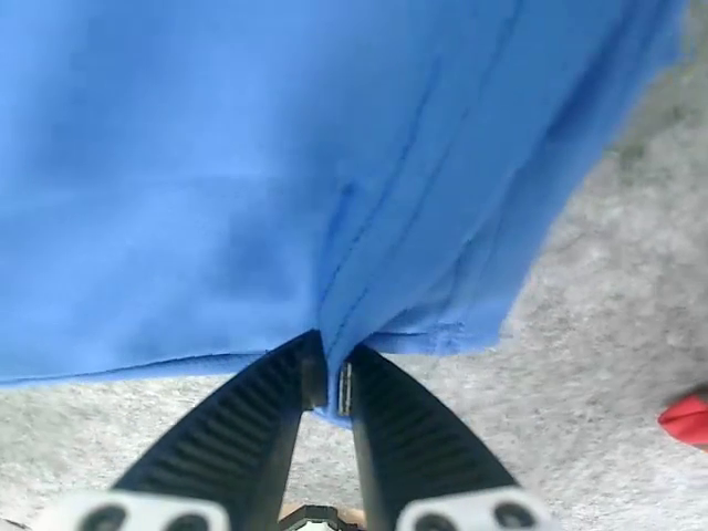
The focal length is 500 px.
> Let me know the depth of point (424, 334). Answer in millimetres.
144
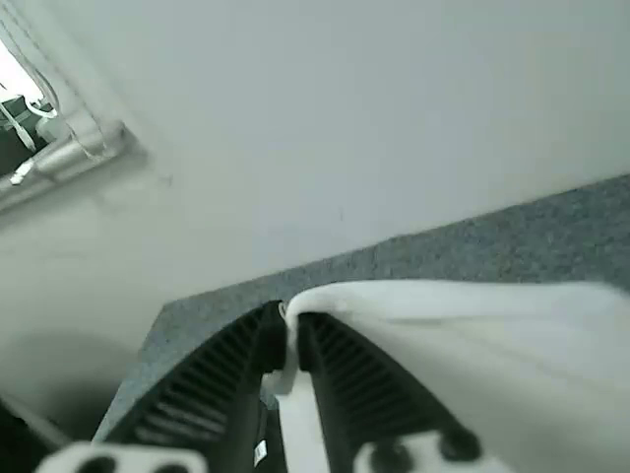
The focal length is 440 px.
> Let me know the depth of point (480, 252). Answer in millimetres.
482
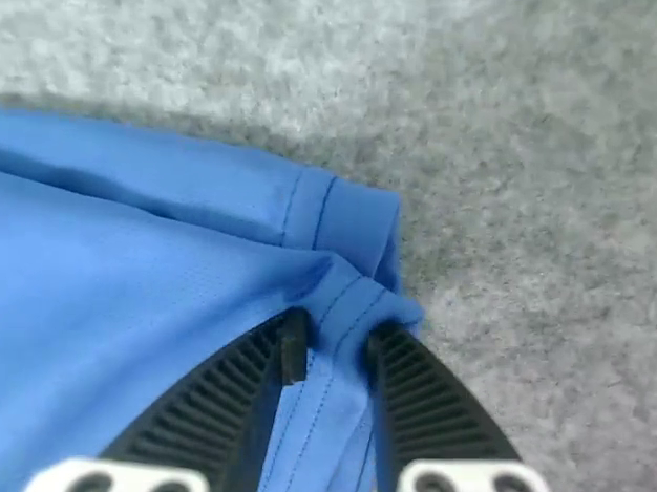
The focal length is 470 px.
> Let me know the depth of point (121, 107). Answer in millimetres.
121
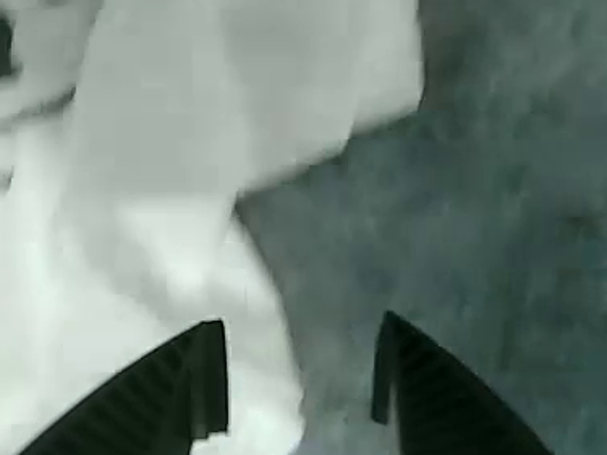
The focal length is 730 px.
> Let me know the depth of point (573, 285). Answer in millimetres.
201
